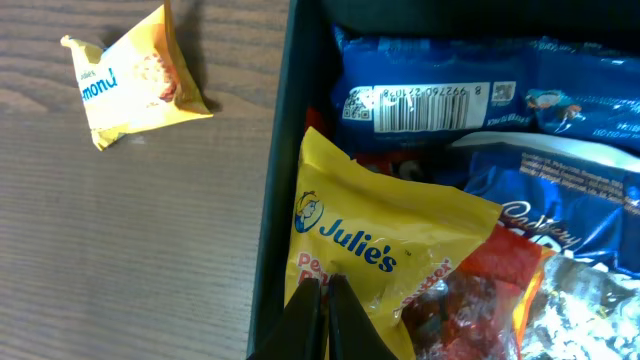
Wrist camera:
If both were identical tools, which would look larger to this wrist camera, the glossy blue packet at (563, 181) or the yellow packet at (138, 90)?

The glossy blue packet.

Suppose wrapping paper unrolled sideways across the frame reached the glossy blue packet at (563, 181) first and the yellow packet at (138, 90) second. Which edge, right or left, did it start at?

Right.

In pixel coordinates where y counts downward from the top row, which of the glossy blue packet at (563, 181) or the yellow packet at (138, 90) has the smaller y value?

The yellow packet.

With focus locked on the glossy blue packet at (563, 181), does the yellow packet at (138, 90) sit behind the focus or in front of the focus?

Behind the focus.

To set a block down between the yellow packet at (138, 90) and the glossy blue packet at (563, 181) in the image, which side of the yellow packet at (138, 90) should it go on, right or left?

Right.

